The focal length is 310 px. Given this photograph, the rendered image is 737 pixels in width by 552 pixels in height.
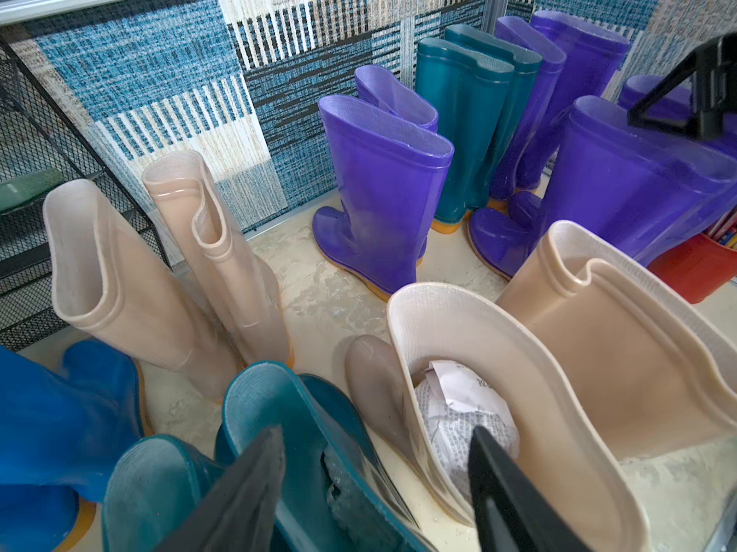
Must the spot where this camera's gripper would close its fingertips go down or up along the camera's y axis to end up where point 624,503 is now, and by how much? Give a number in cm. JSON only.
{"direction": "down", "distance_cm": 4.7}

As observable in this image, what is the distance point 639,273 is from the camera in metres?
0.197

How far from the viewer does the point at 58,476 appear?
26.6 centimetres

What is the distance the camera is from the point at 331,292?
53.6 cm

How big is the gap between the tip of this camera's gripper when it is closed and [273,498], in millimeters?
32

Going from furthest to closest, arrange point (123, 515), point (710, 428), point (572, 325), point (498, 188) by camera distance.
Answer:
point (498, 188) → point (572, 325) → point (710, 428) → point (123, 515)

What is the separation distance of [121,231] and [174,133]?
10.40 inches

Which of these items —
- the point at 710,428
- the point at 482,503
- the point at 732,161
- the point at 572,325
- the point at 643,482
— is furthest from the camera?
the point at 643,482

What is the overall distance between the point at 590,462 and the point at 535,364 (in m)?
0.049

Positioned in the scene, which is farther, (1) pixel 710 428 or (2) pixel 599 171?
(2) pixel 599 171

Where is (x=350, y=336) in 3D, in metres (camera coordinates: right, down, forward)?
(-0.028, 0.088, 0.485)

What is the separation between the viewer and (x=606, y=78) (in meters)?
0.448

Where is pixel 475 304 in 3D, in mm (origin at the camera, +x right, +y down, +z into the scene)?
(69, 17, 199)

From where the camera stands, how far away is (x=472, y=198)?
0.572m

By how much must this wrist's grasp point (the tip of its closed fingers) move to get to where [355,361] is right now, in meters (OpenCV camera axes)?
(-0.021, 0.066, 0.349)

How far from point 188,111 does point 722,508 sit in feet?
2.702

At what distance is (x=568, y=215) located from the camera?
0.367 metres

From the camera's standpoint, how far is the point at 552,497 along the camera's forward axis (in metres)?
0.189

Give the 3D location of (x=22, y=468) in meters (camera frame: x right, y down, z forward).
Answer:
(-0.248, 0.130, 0.232)

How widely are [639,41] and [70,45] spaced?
834 mm

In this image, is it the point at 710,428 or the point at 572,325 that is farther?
the point at 572,325

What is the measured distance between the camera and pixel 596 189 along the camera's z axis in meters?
0.328

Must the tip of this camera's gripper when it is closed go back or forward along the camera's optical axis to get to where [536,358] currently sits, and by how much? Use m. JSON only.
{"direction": "forward", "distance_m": 0.083}

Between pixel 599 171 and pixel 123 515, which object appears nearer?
pixel 123 515

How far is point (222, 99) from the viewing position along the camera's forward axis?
1.589ft

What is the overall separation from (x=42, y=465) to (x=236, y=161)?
0.452 meters

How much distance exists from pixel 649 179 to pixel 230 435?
1.295 ft
